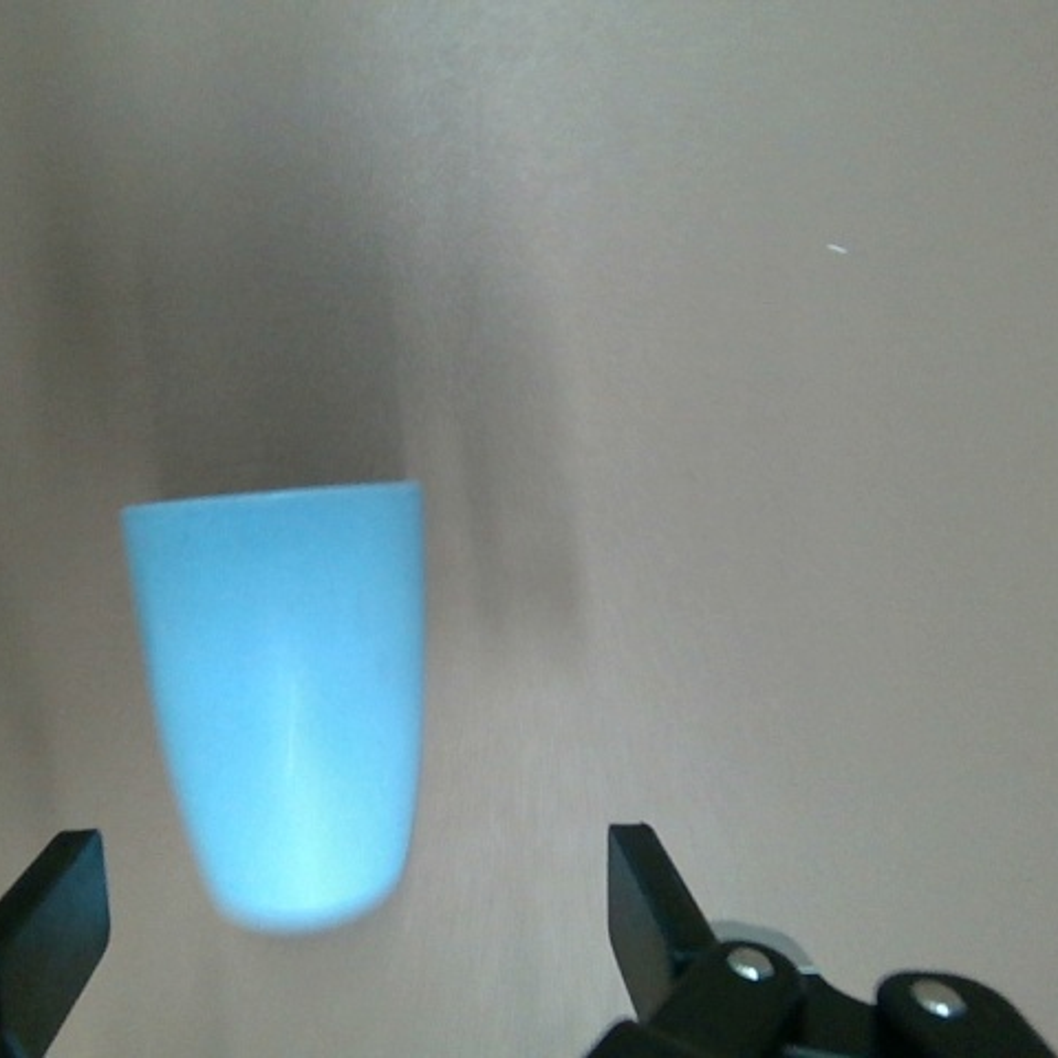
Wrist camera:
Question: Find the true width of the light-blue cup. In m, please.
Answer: 0.063 m

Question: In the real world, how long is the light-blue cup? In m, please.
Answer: 0.103 m

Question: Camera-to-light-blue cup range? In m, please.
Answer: 0.183 m

